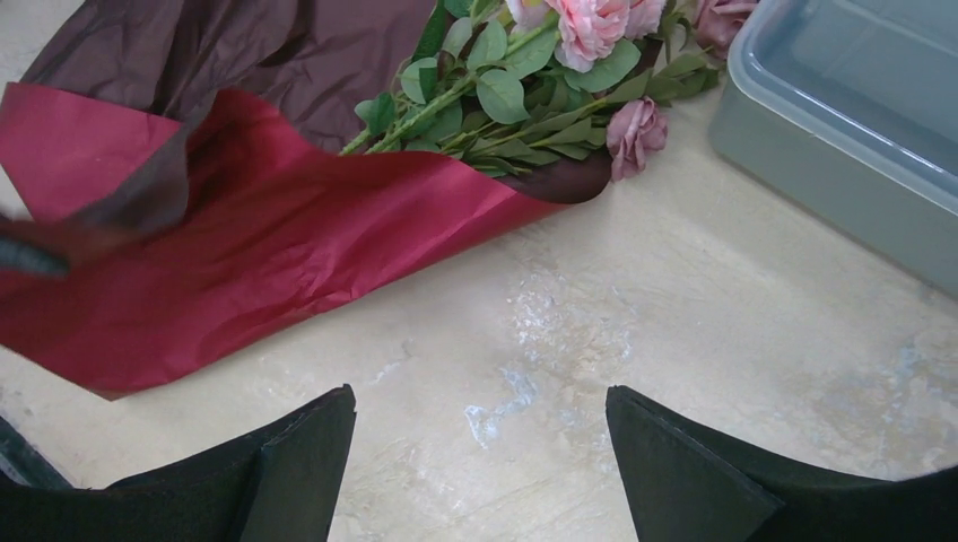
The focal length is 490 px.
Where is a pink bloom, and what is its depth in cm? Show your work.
Pixel: (636, 132)
Opposite edges: (631, 102), (643, 170)
Span in the image = √((643 - 631)² + (170 - 102)²) = 69 px
Actual span ≈ 4.5 cm
Depth = focal length · actual span / span in the image = 490 · 4.5 / 69 = 32.0 cm
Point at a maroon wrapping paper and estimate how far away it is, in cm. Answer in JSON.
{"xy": [254, 253], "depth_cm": 34.6}
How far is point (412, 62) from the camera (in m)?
0.356
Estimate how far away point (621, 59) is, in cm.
31.1
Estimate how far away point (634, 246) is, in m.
0.349
